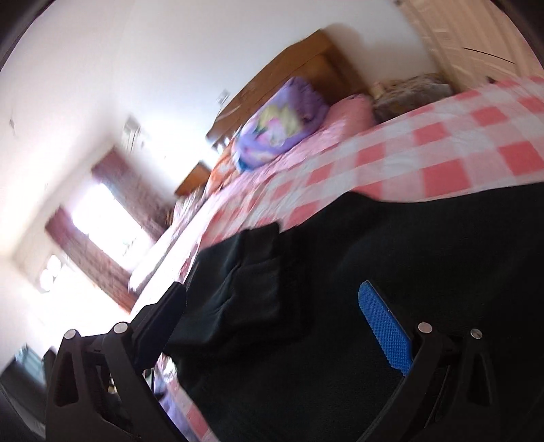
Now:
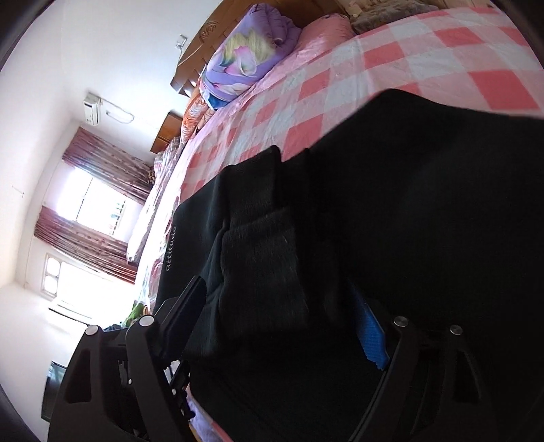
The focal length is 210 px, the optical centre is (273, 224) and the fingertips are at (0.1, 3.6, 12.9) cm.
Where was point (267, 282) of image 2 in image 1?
[259, 293]
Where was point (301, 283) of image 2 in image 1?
[277, 294]
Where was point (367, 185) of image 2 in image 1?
[327, 249]
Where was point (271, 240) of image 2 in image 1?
[265, 275]
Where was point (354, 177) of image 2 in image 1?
[321, 244]
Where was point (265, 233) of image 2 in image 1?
[262, 271]
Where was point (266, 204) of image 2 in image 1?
[266, 255]
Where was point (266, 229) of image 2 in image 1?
[263, 268]
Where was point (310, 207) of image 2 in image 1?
[292, 259]
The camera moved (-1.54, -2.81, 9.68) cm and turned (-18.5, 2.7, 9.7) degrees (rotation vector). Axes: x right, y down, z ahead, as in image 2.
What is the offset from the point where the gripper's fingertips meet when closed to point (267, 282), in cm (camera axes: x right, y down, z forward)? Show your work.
Match in image 1: (259, 293)
Lens distortion: too large to triangulate
Depth by eye ≈ 12.7 cm
Right of the camera = (x - centre x) * depth / focal length = (267 - 273) * 12.7 / 210 = -0.4 cm
Down from the camera = (y - centre y) * depth / focal length = (282 - 224) * 12.7 / 210 = 3.5 cm
From the fingertips = (right, down, depth) - fingertips = (-0.4, 3.5, 12.7) - (0.1, 3.6, 12.9) = (-0.5, -0.1, -0.2) cm
Between the fingers? yes
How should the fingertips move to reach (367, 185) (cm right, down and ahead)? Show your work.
Match in image 1: (327, 249)
Lens distortion: too large to triangulate
Depth by eye ≈ 12.9 cm
Right of the camera ≈ 6.3 cm
Down from the camera ≈ -2.6 cm
From the fingertips = (right, down, depth) - fingertips = (6.3, -2.6, 12.9) - (0.1, 3.6, 12.9) = (6.2, -6.2, 0.0) cm
Between the fingers? no
